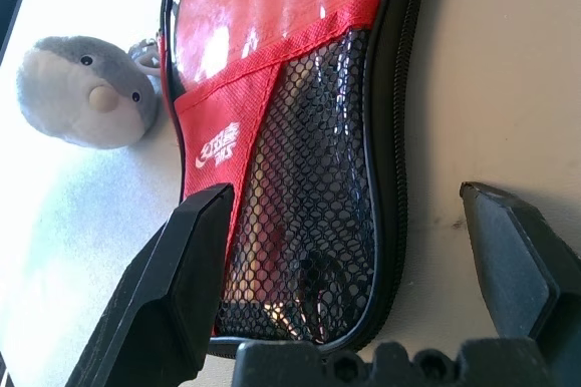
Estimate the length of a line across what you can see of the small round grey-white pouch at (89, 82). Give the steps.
Physical size ≈ 6.6 cm
Opposite edges: (70, 142), (104, 41)
Apparent size = √((104 - 70)² + (142 - 41)²) = 107 px
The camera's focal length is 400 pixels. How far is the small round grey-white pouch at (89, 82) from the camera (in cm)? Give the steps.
Distance = focal length · physical size / apparent size = 400 · 6.6 / 107 = 24.7 cm
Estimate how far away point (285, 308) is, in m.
0.14
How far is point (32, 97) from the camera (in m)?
0.23
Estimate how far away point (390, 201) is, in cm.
13.5
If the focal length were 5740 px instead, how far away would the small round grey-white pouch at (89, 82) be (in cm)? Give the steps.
Distance = focal length · physical size / apparent size = 5740 · 6.6 / 107 = 354.1 cm
